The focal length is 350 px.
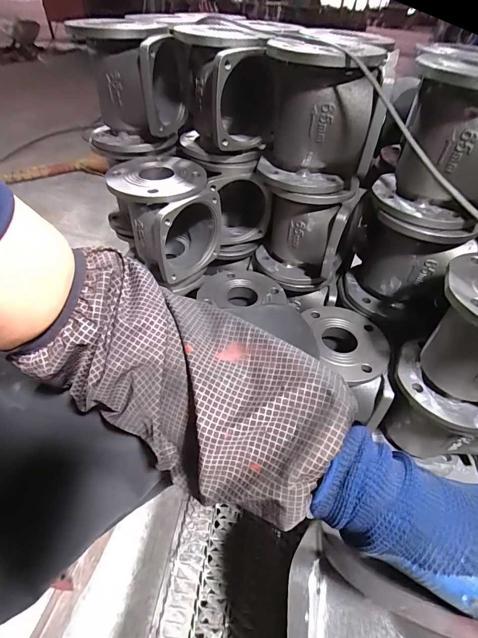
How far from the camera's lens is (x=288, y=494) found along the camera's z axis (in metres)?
0.174

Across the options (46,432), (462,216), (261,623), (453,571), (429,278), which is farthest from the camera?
(429,278)

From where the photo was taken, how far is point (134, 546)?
57.1 cm

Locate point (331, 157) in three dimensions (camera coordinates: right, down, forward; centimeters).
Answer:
(15.4, -27.0, 59.0)

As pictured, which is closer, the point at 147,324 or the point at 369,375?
the point at 147,324

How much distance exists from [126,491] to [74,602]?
376mm

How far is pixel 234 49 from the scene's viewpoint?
541 millimetres

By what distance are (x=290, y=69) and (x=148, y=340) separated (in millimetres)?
489

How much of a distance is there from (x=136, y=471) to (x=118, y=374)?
0.103 m

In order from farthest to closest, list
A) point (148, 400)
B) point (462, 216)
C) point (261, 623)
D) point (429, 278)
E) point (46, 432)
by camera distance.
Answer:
point (429, 278), point (462, 216), point (261, 623), point (46, 432), point (148, 400)

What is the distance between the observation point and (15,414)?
273 mm

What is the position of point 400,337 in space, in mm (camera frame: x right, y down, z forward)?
(294, 34, 642)

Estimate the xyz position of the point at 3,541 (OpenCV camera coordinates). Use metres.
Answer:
(-0.185, 0.175, 0.277)

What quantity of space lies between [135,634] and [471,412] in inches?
22.72

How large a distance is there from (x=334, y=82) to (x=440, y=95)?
0.467ft

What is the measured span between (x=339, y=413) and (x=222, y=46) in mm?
584

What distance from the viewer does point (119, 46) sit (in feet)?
1.814

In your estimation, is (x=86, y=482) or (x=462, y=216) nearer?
(x=86, y=482)

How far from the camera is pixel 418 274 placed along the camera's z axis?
61.4 centimetres

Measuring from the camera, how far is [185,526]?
1.344 feet

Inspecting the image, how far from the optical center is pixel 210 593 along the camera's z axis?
0.370m

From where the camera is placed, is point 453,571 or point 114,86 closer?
point 453,571

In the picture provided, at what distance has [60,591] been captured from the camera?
494 mm
